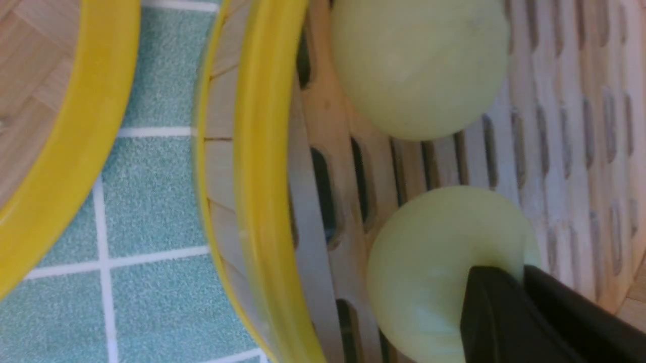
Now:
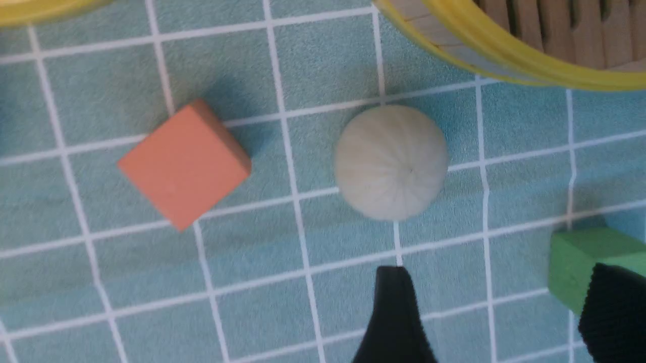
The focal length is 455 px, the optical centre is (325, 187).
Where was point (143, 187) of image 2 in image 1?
out of view
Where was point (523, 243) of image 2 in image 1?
out of view
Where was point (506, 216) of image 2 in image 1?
out of view
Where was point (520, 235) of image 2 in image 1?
out of view
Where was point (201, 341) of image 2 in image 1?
out of view
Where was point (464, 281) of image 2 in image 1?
out of view
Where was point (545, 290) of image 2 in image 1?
out of view
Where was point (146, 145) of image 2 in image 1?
out of view
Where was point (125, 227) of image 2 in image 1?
out of view
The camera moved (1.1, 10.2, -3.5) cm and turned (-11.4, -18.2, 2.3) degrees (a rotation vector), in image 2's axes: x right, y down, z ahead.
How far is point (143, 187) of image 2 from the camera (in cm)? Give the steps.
Match in image 1: out of view, so can't triangulate
Estimated depth ≈ 17.6 cm
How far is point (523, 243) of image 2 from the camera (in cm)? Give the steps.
Match in image 1: out of view, so can't triangulate
Estimated depth ≈ 24.9 cm
